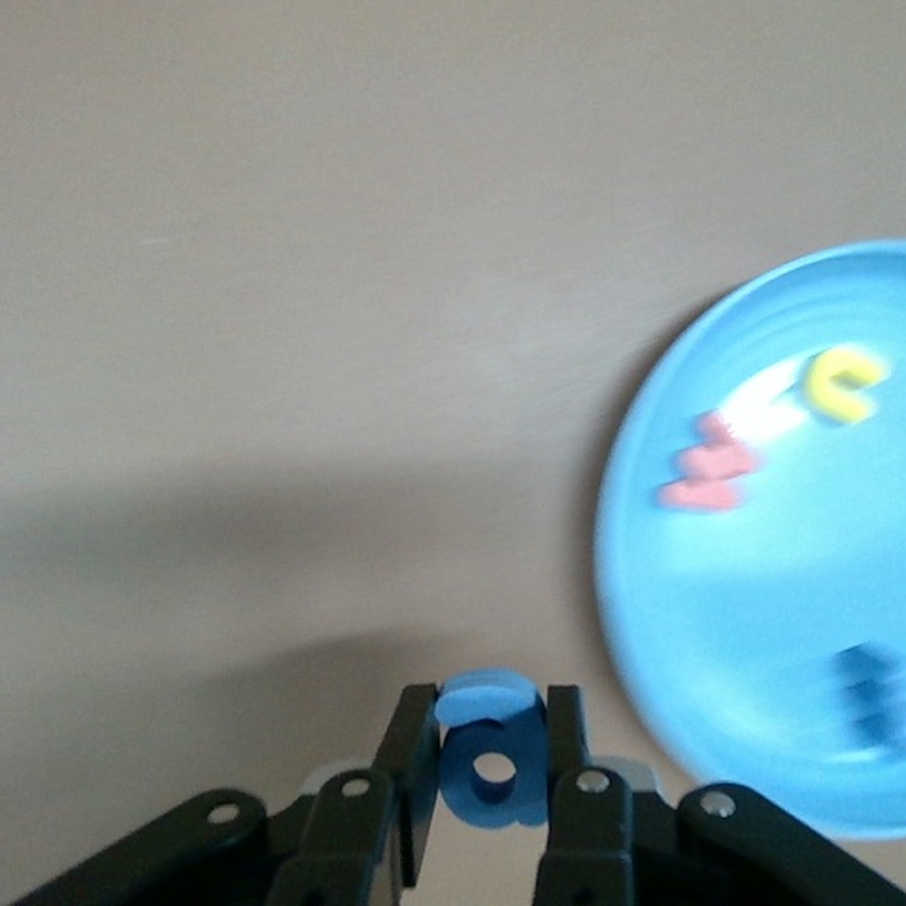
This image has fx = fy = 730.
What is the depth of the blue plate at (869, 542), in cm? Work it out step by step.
Physical size ≈ 19.6 cm
Edges: (868, 244), (868, 837)
Apparent size = 837 - 244 = 593 px
Distance = focal length * physical size / apparent size = 730 * 19.6 / 593 = 24.1 cm
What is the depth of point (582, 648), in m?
0.251
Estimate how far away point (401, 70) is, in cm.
23.9
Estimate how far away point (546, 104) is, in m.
0.246
